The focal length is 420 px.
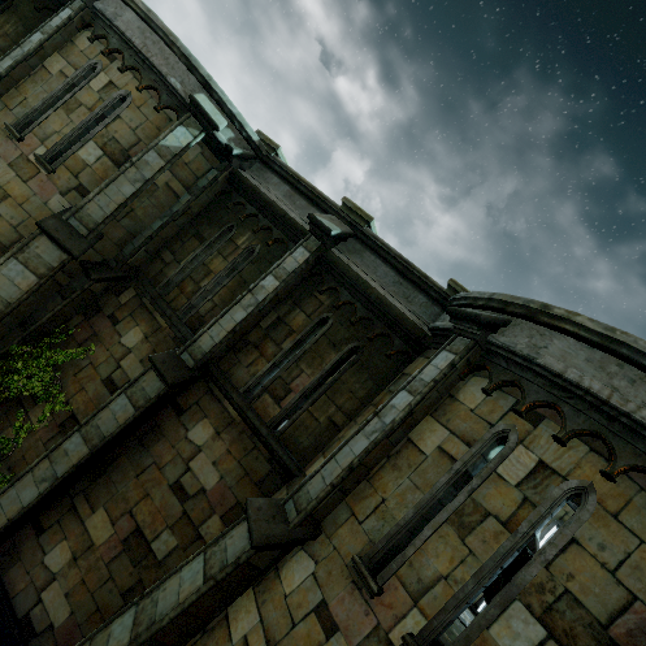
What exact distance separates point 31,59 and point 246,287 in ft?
24.3

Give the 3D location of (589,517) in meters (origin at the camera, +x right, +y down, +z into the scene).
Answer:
(2.79, 2.04, 4.13)

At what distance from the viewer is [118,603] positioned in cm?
746

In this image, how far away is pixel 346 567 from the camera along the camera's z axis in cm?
512

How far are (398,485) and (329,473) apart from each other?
1.10 m

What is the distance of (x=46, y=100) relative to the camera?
33.5 ft

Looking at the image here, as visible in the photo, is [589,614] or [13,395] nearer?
[589,614]

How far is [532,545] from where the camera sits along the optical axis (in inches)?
254

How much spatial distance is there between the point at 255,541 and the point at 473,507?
9.38 feet

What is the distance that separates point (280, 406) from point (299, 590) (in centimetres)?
374

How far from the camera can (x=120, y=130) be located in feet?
33.7

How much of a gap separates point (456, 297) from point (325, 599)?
5.34 meters

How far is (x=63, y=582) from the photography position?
7819 millimetres

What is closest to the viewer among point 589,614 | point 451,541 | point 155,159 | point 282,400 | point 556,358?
point 589,614

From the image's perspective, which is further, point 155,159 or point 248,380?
point 155,159

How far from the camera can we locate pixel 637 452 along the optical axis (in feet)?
13.9

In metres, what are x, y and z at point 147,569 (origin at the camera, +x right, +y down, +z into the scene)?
(-3.23, 4.59, 7.62)

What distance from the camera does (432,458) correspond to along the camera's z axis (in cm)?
548

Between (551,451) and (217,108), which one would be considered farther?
(217,108)

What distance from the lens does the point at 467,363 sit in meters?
6.11

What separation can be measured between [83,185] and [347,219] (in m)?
6.27

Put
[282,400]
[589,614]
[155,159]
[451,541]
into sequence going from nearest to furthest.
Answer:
[589,614]
[451,541]
[282,400]
[155,159]

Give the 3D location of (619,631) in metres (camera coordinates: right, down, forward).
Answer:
(2.81, 2.92, 3.67)
